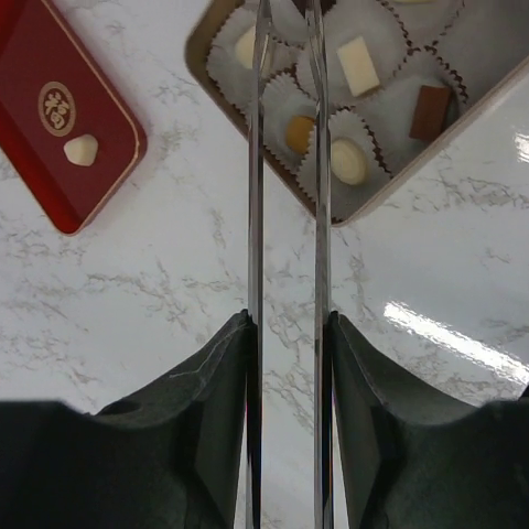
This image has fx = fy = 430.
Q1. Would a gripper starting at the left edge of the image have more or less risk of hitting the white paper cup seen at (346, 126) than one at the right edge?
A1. Less

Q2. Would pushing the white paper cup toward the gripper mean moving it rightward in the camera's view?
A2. No

